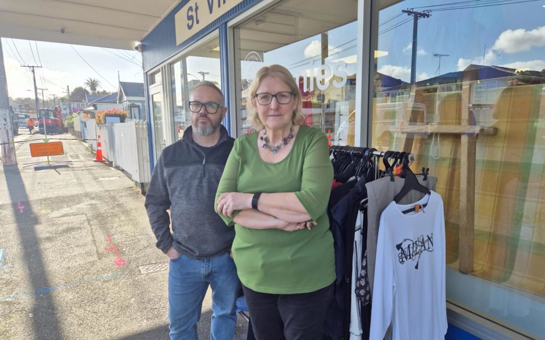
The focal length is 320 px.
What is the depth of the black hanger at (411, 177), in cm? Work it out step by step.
Edge pixels: (407, 155), (396, 203)
Physical span: about 22.9 cm
Span in the image = sqrt((407 - 396)^2 + (203 - 155)^2) = 49 px
Distance = focal length * physical span / span in the image = 320 * 22.9 / 49 = 149.6 cm
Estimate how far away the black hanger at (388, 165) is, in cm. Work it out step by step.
Edge pixels: (390, 151), (390, 180)
Physical span: about 14.0 cm
Span in the image = 180 - 151 = 29 px
Distance = focal length * physical span / span in the image = 320 * 14.0 / 29 = 154.5 cm
